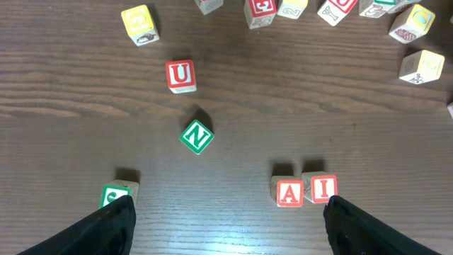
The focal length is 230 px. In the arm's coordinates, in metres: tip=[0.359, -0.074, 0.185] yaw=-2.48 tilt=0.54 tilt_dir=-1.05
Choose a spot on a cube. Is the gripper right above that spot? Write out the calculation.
Cube: at (181, 81)
Where the gripper would land: (214, 166)
Offset right in the image ~ -0.039 m
Offset up in the image ~ 0.096 m
Image right, in the arm's axes = (cos(yaw), sin(yaw)) = (cos(-2.48), sin(-2.48)) = (-0.789, -0.614)
Image up, in the arm's axes = (-sin(yaw), cos(yaw)) = (0.614, -0.789)
Move = offset right * image right + offset up * image up = -0.039 * (-0.789, -0.614) + 0.096 * (0.614, -0.789) = (0.090, -0.052) m
New position = tip + move = (0.359, -0.074) + (0.090, -0.052) = (0.449, -0.126) m
Length of the move = sqrt(0.090**2 + (-0.052)**2) = 0.104 m
Lined up (within 0.02 m)? 0.104 >= 0.02, so no
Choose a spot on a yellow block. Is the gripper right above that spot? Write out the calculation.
Yellow block: at (137, 20)
Where the gripper would land: (214, 166)
Offset right in the image ~ -0.090 m
Offset up in the image ~ 0.165 m
Image right, in the arm's axes = (cos(yaw), sin(yaw)) = (cos(-2.48), sin(-2.48)) = (-0.789, -0.614)
Image up, in the arm's axes = (-sin(yaw), cos(yaw)) = (0.614, -0.789)
Move = offset right * image right + offset up * image up = -0.090 * (-0.789, -0.614) + 0.165 * (0.614, -0.789) = (0.172, -0.075) m
New position = tip + move = (0.359, -0.074) + (0.172, -0.075) = (0.531, -0.149) m
Length of the move = sqrt(0.172**2 + (-0.075)**2) = 0.188 m
Lined up (within 0.02 m)? 0.188 >= 0.02, so no
